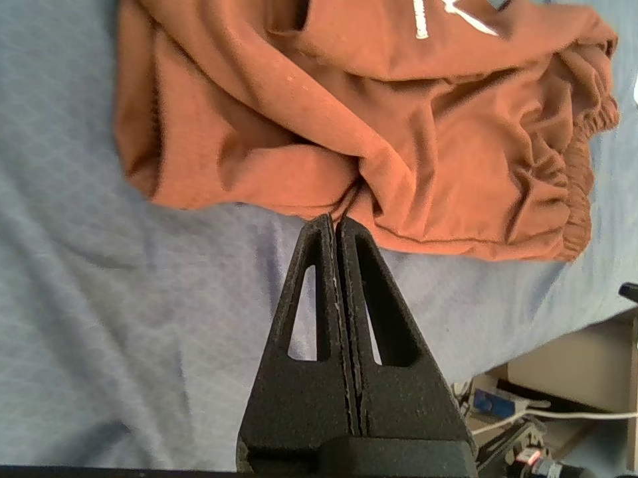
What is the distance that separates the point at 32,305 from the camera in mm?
159

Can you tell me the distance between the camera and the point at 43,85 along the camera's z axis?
16.0 cm

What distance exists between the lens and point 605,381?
1286mm

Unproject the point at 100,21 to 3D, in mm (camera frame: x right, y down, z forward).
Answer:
(-89, -88, 172)

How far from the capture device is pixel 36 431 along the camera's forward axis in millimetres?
170

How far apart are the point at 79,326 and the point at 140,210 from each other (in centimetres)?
6.1

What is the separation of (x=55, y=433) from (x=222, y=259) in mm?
106

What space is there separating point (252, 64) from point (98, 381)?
0.14 m

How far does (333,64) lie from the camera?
0.763ft

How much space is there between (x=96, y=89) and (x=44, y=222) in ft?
0.19

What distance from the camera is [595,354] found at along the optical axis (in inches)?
51.65

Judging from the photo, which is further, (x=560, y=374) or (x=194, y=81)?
(x=560, y=374)

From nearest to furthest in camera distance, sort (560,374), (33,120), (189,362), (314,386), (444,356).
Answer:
(314,386) < (33,120) < (189,362) < (444,356) < (560,374)

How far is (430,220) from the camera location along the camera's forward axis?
0.32 metres

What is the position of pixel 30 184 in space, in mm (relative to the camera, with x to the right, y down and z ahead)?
(-111, -21, 160)

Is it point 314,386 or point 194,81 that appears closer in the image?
point 314,386

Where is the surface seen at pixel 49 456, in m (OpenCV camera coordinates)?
(-0.114, 0.092, 0.175)

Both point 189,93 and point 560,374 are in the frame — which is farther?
point 560,374

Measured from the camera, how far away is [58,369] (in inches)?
6.75

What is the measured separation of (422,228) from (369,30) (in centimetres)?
13.5

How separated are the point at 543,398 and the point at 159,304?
1606 millimetres

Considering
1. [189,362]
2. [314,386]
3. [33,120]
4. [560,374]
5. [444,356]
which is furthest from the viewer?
[560,374]

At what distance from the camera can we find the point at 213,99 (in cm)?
19.1
